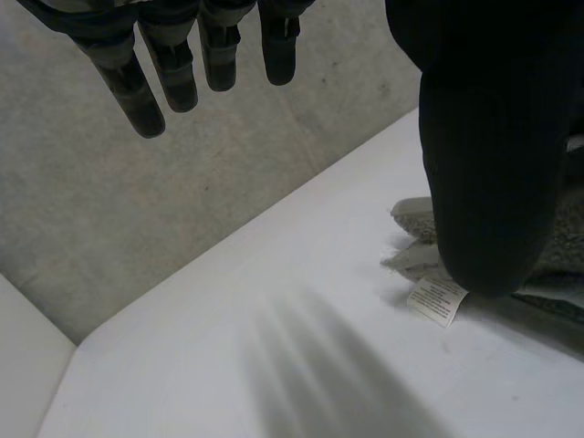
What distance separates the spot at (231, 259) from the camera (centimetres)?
62.2 cm
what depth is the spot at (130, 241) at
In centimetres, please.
65.3 cm
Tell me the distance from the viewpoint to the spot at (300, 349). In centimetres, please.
38.5 cm
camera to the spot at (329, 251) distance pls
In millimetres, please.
487 mm
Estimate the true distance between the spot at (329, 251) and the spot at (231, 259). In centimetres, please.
20.9 cm
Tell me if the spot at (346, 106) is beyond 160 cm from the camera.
no
